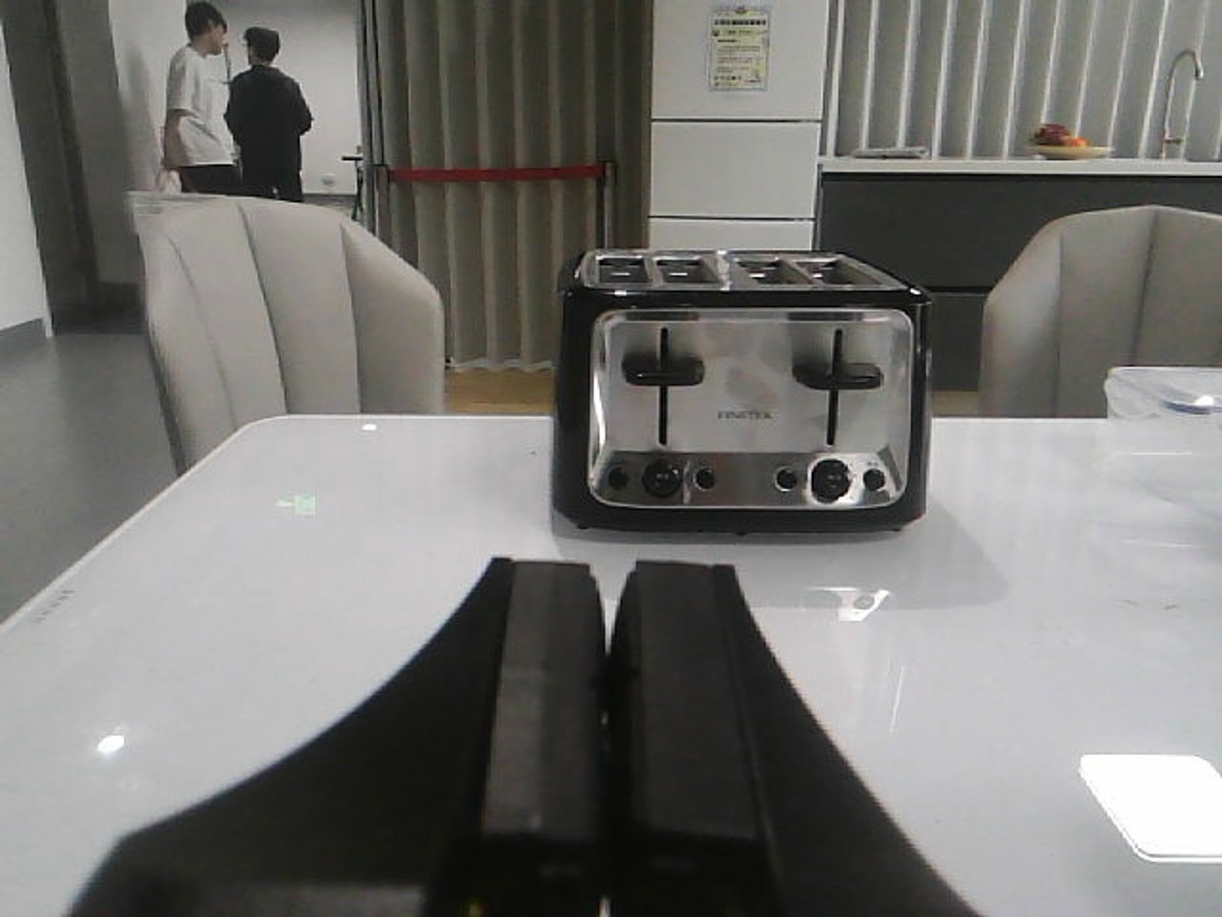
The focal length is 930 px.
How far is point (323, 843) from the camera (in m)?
0.06
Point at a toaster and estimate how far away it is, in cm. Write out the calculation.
Location: (745, 390)
Opposite edges: (556, 387), (928, 395)
Apparent span = √((928 − 556)² + (395 − 387)²) = 372 px
True span ≈ 24.9 cm
Depth = focal length × true span / apparent span = 930 × 24.9 / 372 = 62.2 cm
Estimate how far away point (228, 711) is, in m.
0.46
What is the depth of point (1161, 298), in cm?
160.0
